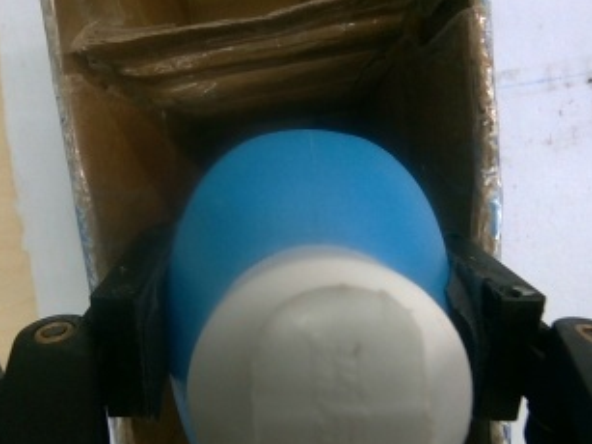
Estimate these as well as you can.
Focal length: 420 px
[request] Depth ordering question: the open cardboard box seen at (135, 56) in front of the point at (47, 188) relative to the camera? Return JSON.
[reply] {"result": true}
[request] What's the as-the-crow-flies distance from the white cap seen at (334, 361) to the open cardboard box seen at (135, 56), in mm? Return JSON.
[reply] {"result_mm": 109}
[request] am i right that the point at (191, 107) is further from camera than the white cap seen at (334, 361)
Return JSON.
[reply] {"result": true}
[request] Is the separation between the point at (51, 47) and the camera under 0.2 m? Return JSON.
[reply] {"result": true}
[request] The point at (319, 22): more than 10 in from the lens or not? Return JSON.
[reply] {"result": false}
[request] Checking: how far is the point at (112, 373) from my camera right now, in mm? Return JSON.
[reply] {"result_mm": 70}
